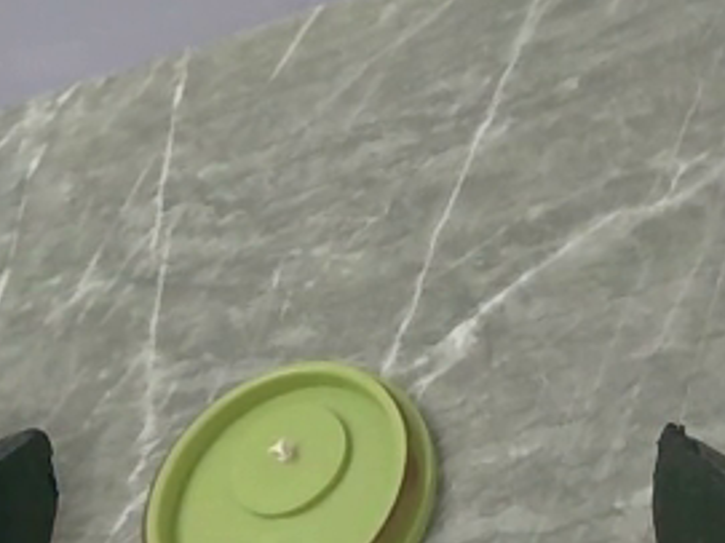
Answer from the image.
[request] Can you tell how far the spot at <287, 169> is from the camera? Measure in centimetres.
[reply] Roughly 52.8 cm from the viewpoint.
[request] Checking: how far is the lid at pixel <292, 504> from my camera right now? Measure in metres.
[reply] Estimated at 0.369 m.
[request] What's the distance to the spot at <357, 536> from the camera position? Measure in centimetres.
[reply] That's 35.0 cm.
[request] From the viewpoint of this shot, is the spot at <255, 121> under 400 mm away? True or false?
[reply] false
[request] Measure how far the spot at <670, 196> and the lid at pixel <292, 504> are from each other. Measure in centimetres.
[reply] Close to 18.6 cm.
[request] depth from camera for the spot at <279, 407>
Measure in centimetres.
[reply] Estimated at 40.9 cm.
